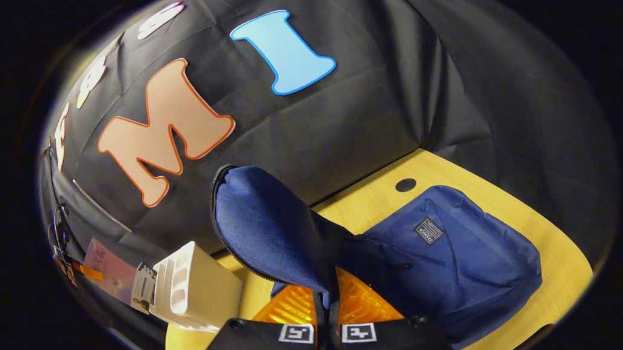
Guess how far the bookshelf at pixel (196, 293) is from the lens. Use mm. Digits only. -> 285
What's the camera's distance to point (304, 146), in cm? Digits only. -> 47.1
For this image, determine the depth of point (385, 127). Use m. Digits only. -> 0.480
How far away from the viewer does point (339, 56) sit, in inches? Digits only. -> 15.4
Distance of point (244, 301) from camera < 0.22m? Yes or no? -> no
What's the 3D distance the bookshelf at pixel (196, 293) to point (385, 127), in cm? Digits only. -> 65.4
